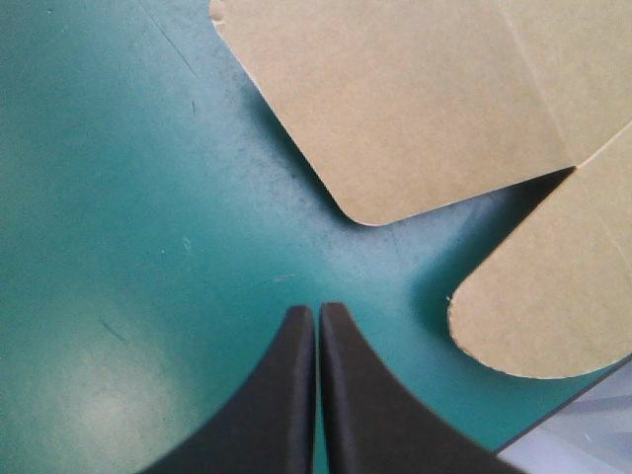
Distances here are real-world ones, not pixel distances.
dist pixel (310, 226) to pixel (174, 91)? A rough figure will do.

10 centimeters

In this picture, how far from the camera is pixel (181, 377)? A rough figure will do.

24 centimeters

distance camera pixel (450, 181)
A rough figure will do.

22 centimeters

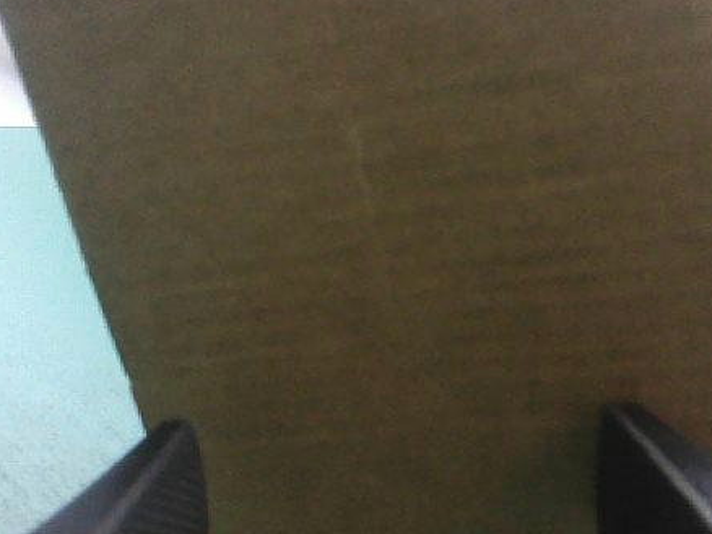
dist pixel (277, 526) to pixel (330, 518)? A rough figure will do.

1 centimeter

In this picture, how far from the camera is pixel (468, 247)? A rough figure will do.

12 centimeters

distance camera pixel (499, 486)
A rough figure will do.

13 centimeters

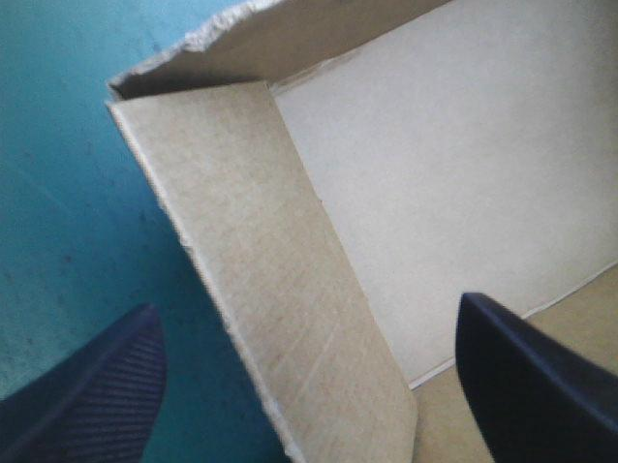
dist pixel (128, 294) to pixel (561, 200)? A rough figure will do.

24 centimeters

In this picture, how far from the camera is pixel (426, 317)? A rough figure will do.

26 centimeters

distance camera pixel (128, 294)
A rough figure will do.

24 centimeters

